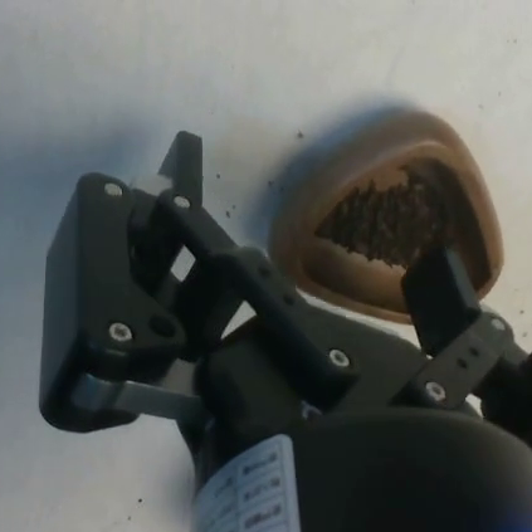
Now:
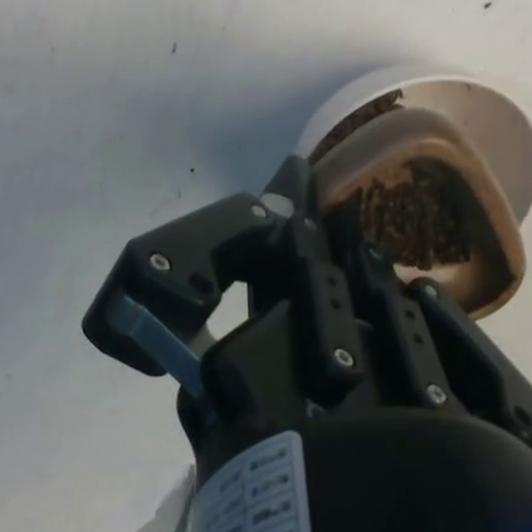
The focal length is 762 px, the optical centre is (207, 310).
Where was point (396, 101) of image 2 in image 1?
hidden
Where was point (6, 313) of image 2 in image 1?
out of view
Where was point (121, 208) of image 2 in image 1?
[71, 530]
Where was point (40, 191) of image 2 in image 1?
out of view
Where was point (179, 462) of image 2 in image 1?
out of view
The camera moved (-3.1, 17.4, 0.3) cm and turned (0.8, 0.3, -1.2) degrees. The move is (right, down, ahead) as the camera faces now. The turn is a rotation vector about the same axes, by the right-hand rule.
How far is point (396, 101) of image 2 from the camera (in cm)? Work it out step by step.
Match in image 1: hidden, so can't triangulate
Depth by eye ~ 37.3 cm
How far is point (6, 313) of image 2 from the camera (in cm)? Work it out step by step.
Match in image 1: out of view, so can't triangulate
Depth by eye ~ 43.7 cm
